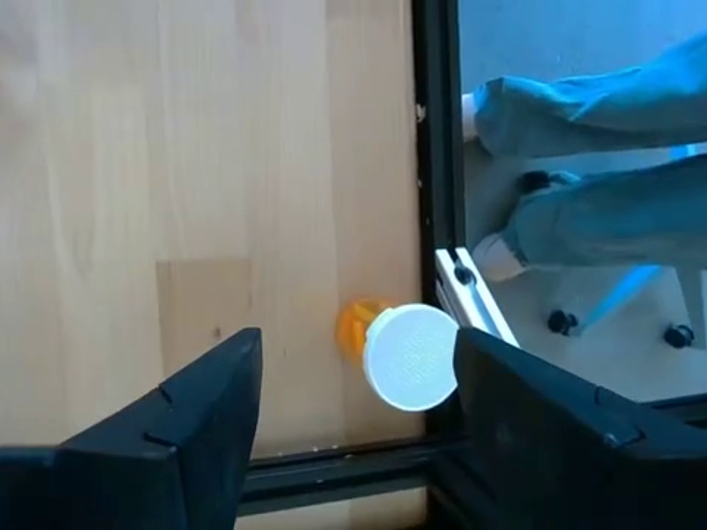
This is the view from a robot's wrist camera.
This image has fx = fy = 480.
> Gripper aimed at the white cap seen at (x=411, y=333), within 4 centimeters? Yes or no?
No.
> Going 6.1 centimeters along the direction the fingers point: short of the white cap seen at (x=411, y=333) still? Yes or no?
Yes.
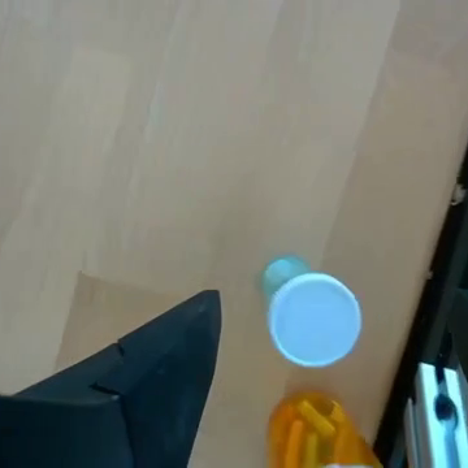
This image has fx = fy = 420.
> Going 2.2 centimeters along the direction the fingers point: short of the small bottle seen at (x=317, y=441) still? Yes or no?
Yes.
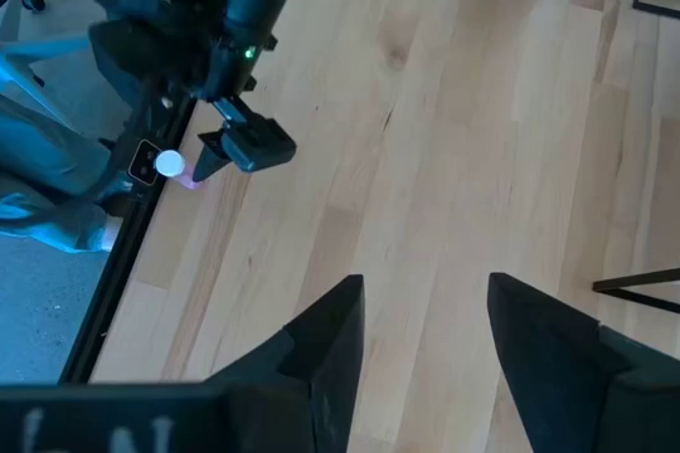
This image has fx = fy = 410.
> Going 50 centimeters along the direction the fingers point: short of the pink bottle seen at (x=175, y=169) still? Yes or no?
No.
